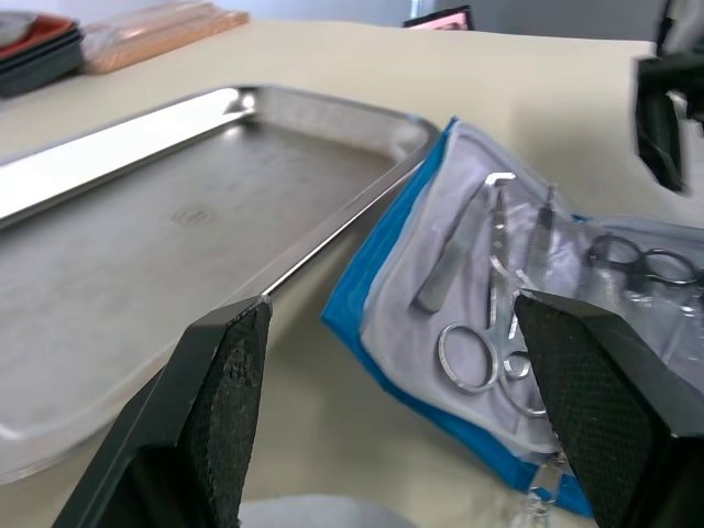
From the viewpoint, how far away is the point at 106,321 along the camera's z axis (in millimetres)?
187

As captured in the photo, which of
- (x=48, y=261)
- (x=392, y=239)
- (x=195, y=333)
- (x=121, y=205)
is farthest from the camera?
(x=121, y=205)

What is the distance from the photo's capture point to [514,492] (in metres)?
0.127

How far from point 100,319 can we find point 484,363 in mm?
160

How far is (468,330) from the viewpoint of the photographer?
0.147 metres

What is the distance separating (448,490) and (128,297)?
0.518ft

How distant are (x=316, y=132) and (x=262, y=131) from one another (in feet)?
0.146

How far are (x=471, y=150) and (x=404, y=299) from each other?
0.309ft

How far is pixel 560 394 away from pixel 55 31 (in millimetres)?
573

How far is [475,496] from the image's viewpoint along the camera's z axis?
0.414 feet

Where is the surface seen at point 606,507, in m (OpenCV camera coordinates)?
(0.041, 0.040, 0.069)

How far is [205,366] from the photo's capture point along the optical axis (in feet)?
0.217

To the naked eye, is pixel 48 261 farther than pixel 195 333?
Yes

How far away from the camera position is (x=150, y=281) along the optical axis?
0.207 m

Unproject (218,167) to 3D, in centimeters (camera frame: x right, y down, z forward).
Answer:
(-9.3, -6.5, 30.1)

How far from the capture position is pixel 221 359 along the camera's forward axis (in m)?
0.070

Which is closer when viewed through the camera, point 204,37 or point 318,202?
point 318,202

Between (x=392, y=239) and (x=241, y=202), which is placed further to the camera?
(x=241, y=202)

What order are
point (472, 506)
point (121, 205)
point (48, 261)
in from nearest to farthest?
point (472, 506) < point (48, 261) < point (121, 205)

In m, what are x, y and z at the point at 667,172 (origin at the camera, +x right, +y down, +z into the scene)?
(0.137, -0.039, 0.188)

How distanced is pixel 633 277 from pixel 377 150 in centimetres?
18.0

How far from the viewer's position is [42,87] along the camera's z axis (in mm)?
462

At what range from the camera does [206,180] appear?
28.6 cm
